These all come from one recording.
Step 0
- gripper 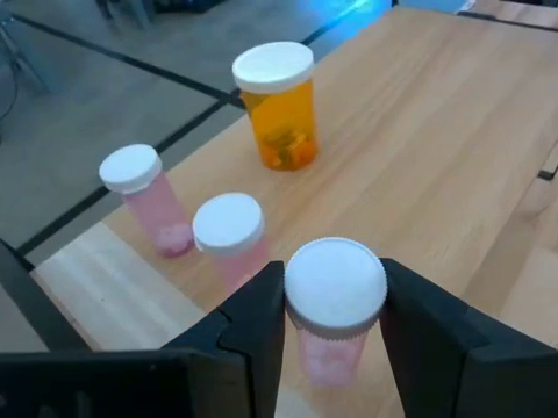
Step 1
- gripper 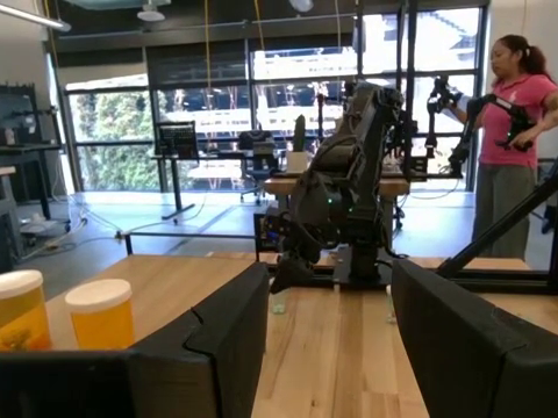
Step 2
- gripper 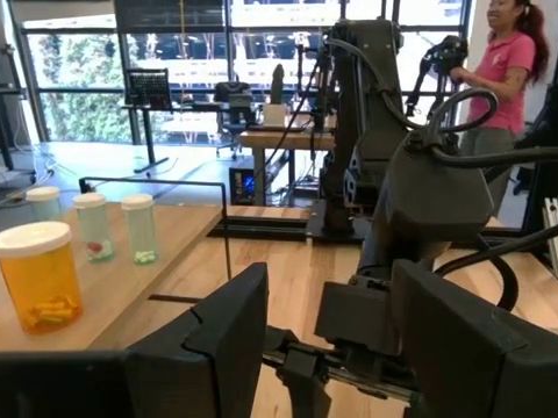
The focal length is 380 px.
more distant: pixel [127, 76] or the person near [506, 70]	pixel [127, 76]
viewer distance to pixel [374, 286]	22 centimeters
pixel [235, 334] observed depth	7 centimeters
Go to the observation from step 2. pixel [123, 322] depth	29 centimeters
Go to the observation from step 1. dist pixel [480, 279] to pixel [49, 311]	72 centimeters
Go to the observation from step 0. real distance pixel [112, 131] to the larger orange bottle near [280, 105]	222 centimeters
